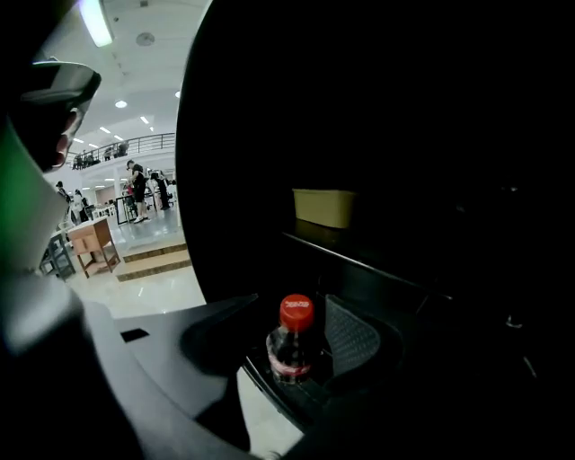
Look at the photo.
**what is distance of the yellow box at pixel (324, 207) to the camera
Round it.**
About 7 in.

